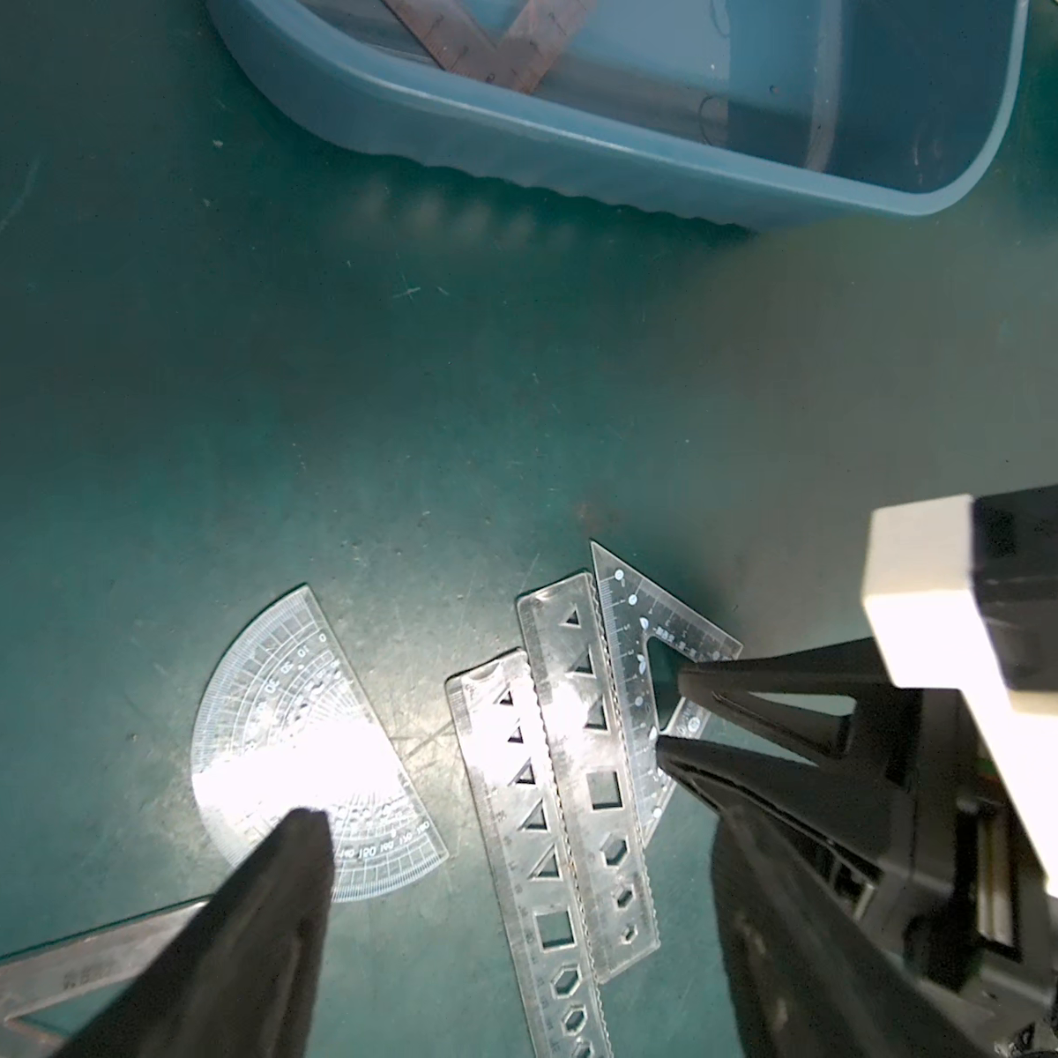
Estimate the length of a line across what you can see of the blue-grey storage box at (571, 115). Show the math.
Physical span ≈ 20.9 cm
Opposite edges: (285, 115), (1009, 115)
Span in pixels = 1009 - 285 = 724 px
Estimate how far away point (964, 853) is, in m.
0.159
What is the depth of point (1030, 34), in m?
0.283
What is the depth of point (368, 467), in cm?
18.4
